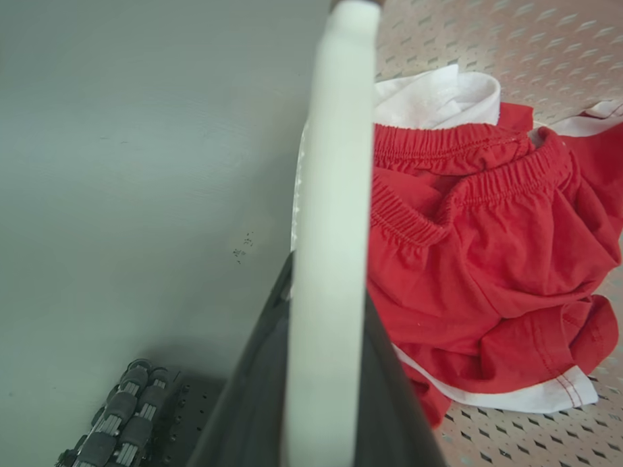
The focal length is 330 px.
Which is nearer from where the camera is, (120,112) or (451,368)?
(451,368)

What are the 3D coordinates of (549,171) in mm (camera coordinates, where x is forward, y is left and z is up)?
(165, -122, 32)

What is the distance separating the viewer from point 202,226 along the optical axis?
13.88 inches

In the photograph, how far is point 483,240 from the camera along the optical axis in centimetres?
16.7

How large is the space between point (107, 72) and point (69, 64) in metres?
0.034

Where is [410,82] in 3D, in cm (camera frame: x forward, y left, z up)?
(17.0, -5.1, 7.8)

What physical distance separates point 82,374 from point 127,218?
0.177 metres

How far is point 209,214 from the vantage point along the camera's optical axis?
0.352 metres

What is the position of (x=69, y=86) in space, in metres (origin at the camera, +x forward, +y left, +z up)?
(0.308, 0.227, 0.139)

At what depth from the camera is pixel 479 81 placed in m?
0.175

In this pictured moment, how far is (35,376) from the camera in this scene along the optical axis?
33.1 cm

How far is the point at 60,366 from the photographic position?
13.19 inches

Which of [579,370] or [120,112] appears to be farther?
[120,112]

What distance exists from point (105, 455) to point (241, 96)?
0.330 metres

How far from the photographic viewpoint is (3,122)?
0.983ft

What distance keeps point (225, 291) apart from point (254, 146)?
0.533 ft

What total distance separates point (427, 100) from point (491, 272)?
0.097 meters

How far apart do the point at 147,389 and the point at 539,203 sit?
0.322 meters

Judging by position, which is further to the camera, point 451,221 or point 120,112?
point 120,112

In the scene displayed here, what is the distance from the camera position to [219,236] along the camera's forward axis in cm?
35.9

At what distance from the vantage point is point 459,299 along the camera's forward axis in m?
0.169
